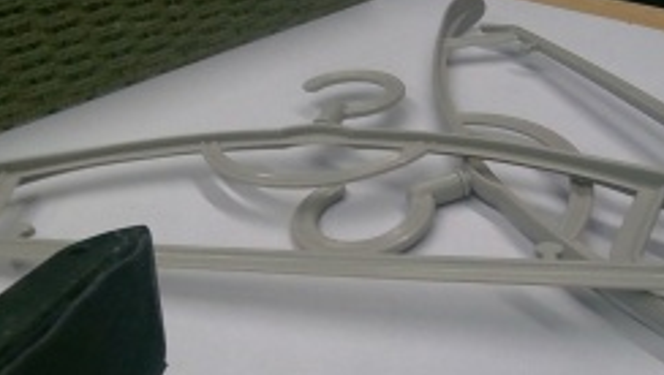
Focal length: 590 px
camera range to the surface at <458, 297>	22 centimetres.
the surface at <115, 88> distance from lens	44 centimetres.
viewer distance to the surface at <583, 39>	41 centimetres.
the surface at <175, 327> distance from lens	23 centimetres.
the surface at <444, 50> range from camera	39 centimetres.
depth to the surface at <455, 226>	25 centimetres.
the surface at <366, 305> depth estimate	22 centimetres.
